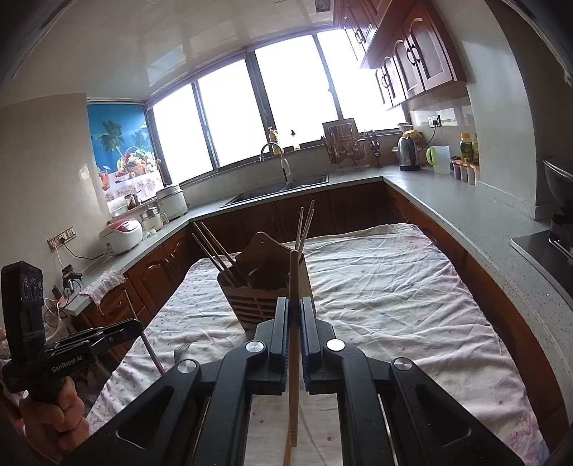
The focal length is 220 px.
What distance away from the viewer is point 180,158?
2143 mm

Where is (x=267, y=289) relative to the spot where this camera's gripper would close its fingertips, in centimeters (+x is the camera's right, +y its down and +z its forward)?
(-4.0, 3.4, 22.4)

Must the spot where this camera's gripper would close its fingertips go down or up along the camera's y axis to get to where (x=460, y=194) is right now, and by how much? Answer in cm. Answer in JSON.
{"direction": "up", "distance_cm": 23.4}

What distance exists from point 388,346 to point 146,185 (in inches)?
96.84

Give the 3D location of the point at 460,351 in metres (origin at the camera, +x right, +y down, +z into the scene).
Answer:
(0.257, 0.161, 0.232)

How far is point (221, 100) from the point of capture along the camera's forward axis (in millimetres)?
1833

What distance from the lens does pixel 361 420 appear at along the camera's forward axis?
0.04 m

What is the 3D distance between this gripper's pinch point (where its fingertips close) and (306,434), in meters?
0.22

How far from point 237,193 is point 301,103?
1060mm

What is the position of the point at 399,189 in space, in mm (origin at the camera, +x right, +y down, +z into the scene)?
(510, -266, 932)

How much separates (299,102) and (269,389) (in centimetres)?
218.4

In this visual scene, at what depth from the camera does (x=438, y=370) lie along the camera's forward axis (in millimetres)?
228

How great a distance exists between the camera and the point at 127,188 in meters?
1.65

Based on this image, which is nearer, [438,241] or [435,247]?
[435,247]

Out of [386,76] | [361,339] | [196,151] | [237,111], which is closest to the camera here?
[361,339]

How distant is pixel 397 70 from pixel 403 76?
0.269 feet

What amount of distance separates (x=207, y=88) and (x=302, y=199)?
172.0 cm

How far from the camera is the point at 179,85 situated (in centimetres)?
171.9

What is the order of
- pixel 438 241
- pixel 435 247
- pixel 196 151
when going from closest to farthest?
pixel 435 247, pixel 438 241, pixel 196 151

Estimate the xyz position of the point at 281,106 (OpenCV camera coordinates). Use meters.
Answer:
(-0.093, -1.318, 1.790)

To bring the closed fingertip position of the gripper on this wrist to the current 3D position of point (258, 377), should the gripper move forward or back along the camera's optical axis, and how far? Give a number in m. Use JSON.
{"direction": "back", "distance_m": 0.067}

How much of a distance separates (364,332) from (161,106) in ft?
9.41

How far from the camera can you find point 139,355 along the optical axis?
0.39m

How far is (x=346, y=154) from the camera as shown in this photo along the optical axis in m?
1.56

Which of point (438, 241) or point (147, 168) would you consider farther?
point (147, 168)

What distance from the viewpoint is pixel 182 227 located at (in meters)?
1.51

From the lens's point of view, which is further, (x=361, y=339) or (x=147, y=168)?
(x=147, y=168)
